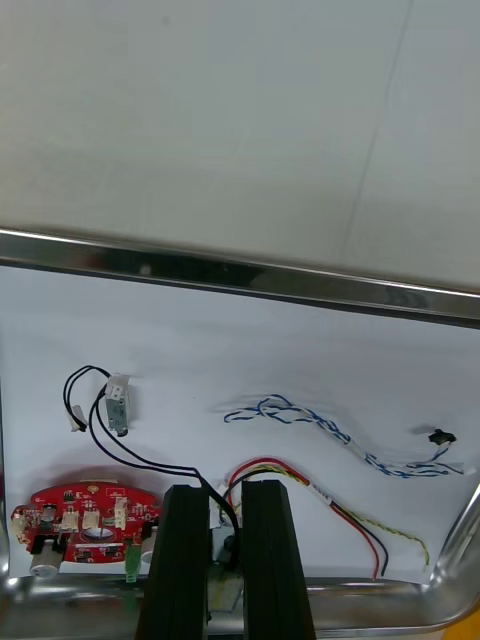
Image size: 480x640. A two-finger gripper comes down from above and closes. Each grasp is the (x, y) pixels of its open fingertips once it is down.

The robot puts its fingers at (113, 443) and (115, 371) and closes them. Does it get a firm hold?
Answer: Yes

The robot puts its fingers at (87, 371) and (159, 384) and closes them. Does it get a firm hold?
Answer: No

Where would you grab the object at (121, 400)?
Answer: [[89, 413], [153, 403]]

